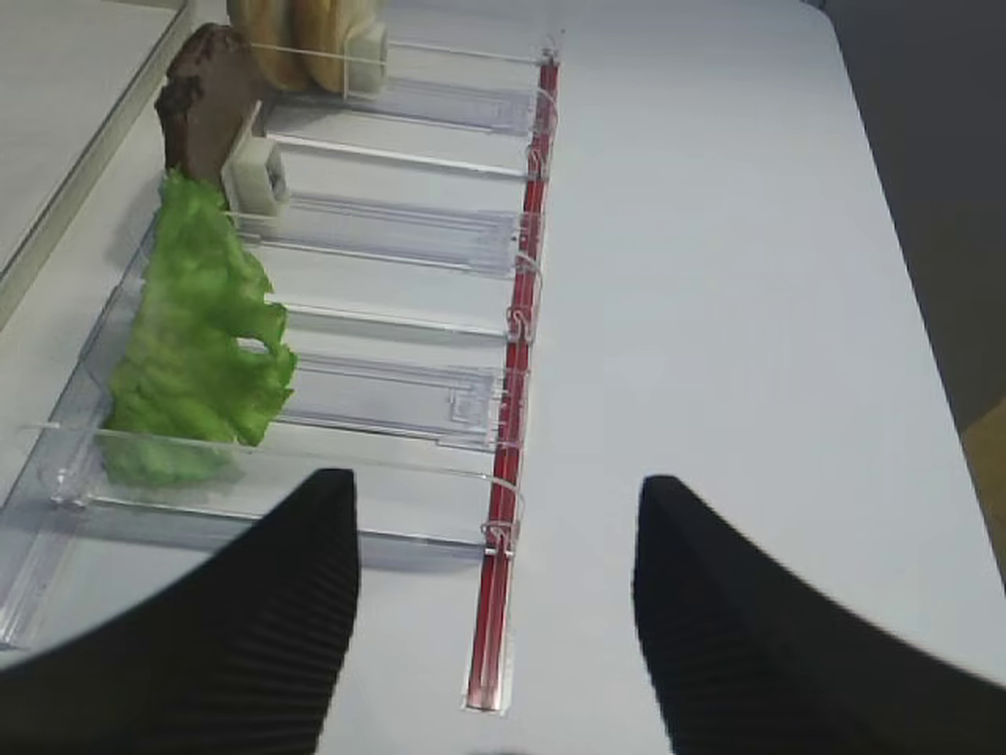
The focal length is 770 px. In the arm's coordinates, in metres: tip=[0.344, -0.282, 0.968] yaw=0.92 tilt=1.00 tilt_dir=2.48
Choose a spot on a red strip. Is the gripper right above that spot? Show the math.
Red strip: at (511, 474)
Where the gripper would land: (494, 725)
Gap right in the picture ≈ 0.007 m
Gap up in the picture ≈ 0.095 m
Picture right, in the arm's axes = (cos(yaw), sin(yaw)) = (cos(0.92), sin(0.92)) = (0.606, 0.796)
Picture up, in the arm's axes = (-sin(yaw), cos(yaw)) = (-0.796, 0.606)
Move = gap right * picture right + gap up * picture up = 0.007 * (0.606, 0.796) + 0.095 * (-0.796, 0.606) = (-0.071, 0.063) m
Goal = tip + move = (0.344, -0.282) + (-0.071, 0.063) = (0.273, -0.219) m
Length of the move = sqrt((-0.071)^2 + 0.063^2) = 0.095 m
Lined up (within 0.02 m)? 0.095 >= 0.02, so no
